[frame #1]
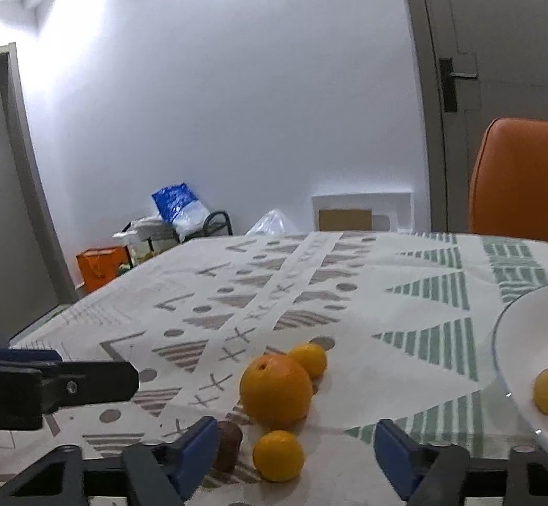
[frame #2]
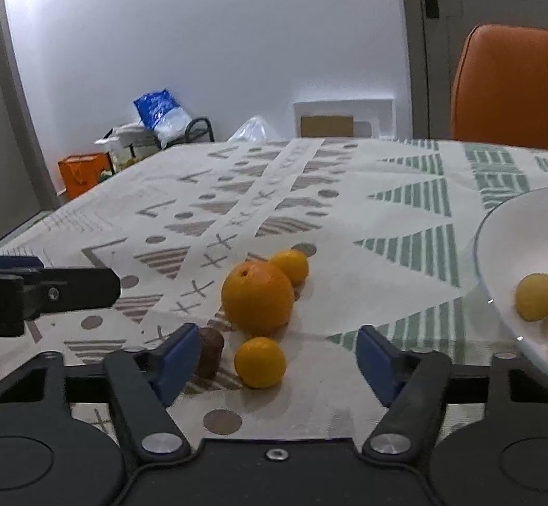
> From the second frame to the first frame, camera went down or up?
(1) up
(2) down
(1)
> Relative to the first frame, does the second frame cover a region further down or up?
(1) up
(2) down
(2)
